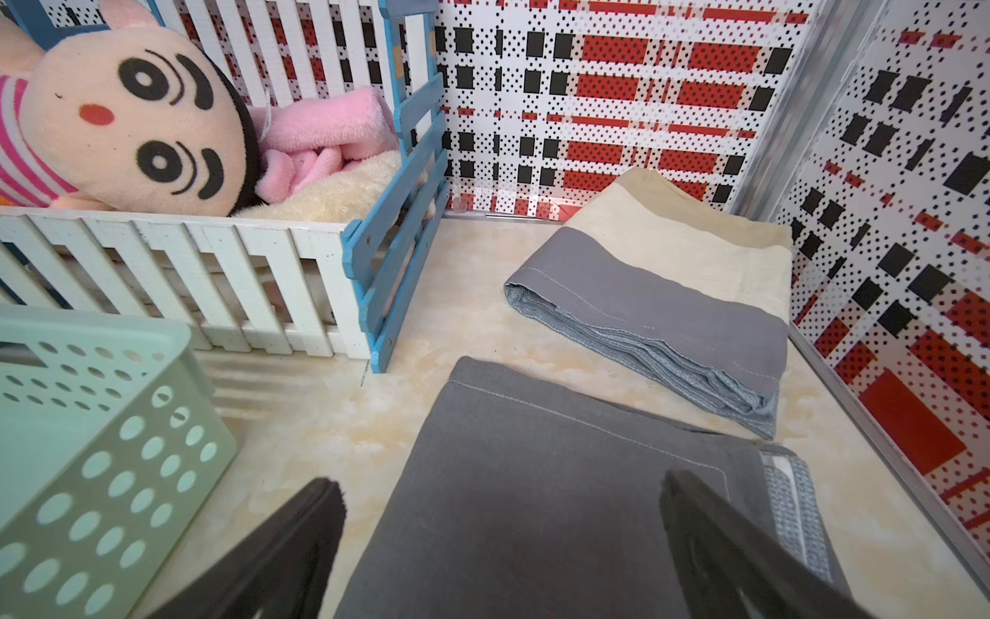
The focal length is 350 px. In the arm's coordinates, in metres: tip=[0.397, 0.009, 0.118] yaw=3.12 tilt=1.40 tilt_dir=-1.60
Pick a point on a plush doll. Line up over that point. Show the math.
Plush doll: at (129, 130)
Going straight down, the gripper lands: below the picture
Gap right in the picture ≈ -0.223 m
Gap up in the picture ≈ 0.177 m
Picture right, in the arm's axes = (cos(yaw), sin(yaw)) = (cos(3.12), sin(3.12)) = (-1.000, 0.022)
Picture up, in the arm's axes = (-sin(yaw), cos(yaw)) = (-0.022, -1.000)
Move = gap right × picture right + gap up × picture up = -0.223 × (-1.000, 0.022) + 0.177 × (-0.022, -1.000) = (0.219, -0.182) m
Goal = tip + move = (0.397, 0.009) + (0.219, -0.182) = (0.616, -0.173) m
Distance to move = √(0.219² + (-0.182)²) = 0.285 m
Lined up to begin with (within 0.02 m)? 0.285 ≥ 0.02, so no
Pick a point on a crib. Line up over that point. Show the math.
Crib: at (300, 331)
Going straight down, the gripper lands: below the picture
Gap right in the picture ≈ -0.141 m
Gap up in the picture ≈ 0.147 m
Picture right, in the arm's axes = (cos(yaw), sin(yaw)) = (cos(3.12), sin(3.12)) = (-1.000, 0.022)
Picture up, in the arm's axes = (-sin(yaw), cos(yaw)) = (-0.022, -1.000)
Move = gap right × picture right + gap up × picture up = -0.141 × (-1.000, 0.022) + 0.147 × (-0.022, -1.000) = (0.138, -0.150) m
Goal = tip + move = (0.397, 0.009) + (0.138, -0.150) = (0.535, -0.141) m
Distance to move = √(0.138² + (-0.150)²) = 0.204 m
Lined up to begin with (within 0.02 m)? 0.204 ≥ 0.02, so no
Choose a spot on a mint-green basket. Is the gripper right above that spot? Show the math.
Mint-green basket: at (118, 445)
Going straight down, the gripper lands: below the picture
Gap right in the picture ≈ -0.153 m
Gap up in the picture ≈ 0.034 m
Picture right, in the arm's axes = (cos(yaw), sin(yaw)) = (cos(3.12), sin(3.12)) = (-1.000, 0.022)
Picture up, in the arm's axes = (-sin(yaw), cos(yaw)) = (-0.022, -1.000)
Move = gap right × picture right + gap up × picture up = -0.153 × (-1.000, 0.022) + 0.034 × (-0.022, -1.000) = (0.152, -0.037) m
Goal = tip + move = (0.397, 0.009) + (0.152, -0.037) = (0.549, -0.028) m
Distance to move = √(0.152² + (-0.037)²) = 0.156 m
Lined up (within 0.02 m)? 0.156 ≥ 0.02, so no
